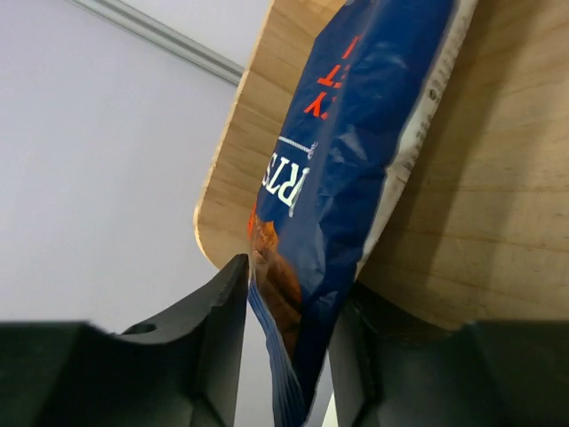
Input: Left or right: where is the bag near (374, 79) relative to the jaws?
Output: right
